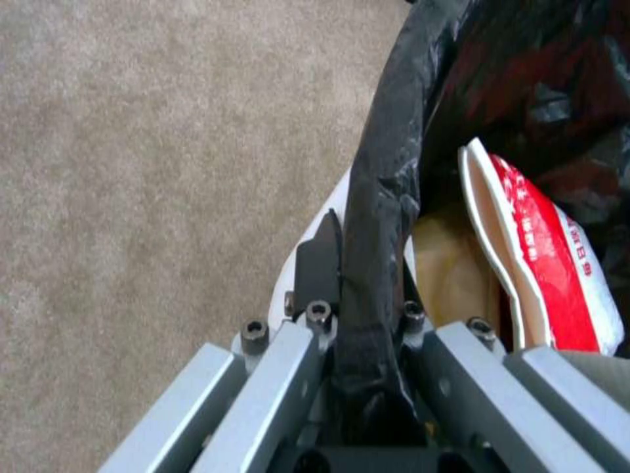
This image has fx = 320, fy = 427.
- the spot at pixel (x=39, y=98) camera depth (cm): 41.4
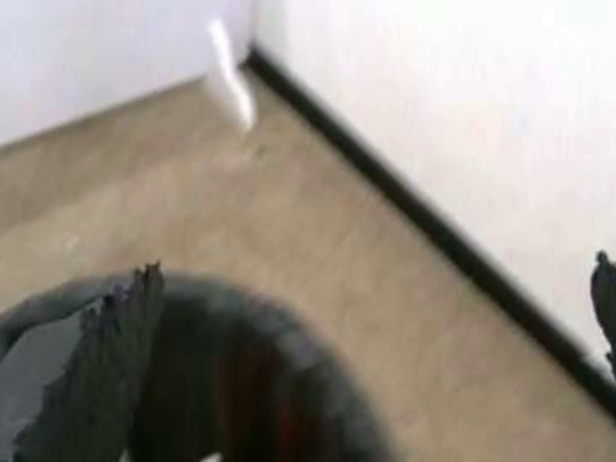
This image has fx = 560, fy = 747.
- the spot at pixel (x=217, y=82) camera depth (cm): 113.5
